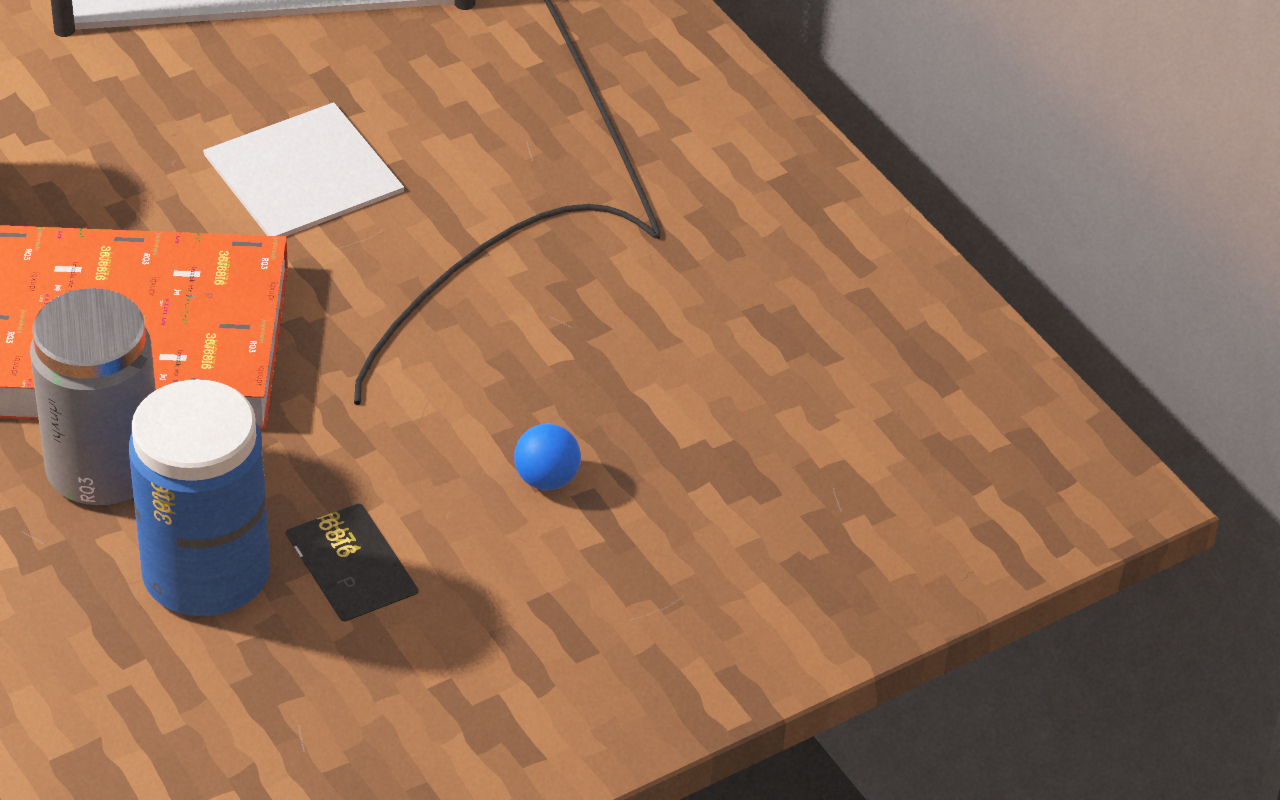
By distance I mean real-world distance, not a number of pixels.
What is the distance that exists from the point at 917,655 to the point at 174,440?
0.476 meters

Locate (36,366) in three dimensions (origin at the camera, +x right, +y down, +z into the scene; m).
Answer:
(-0.373, -0.021, 2.222)

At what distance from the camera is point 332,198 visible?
8.187 feet

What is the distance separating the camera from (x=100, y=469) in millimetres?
2261

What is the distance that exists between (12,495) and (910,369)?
596mm

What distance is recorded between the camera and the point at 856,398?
7.807ft

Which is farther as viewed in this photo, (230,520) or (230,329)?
(230,329)

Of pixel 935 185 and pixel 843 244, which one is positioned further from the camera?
pixel 935 185

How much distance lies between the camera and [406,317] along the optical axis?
2.418 metres

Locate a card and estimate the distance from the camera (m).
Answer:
(352, 562), 2.264 m

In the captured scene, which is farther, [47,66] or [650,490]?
[47,66]

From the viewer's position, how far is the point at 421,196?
2.506m

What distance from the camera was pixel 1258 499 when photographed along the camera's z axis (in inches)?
95.91

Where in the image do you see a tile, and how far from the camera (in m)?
(303, 171), 2.514 m

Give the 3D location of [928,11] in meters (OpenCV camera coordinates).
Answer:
(0.207, -0.279, 2.581)

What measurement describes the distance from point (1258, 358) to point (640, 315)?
0.413 metres

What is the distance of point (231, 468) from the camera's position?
84.45 inches

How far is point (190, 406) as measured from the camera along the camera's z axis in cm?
216.4

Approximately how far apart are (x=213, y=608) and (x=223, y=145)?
1.443 feet
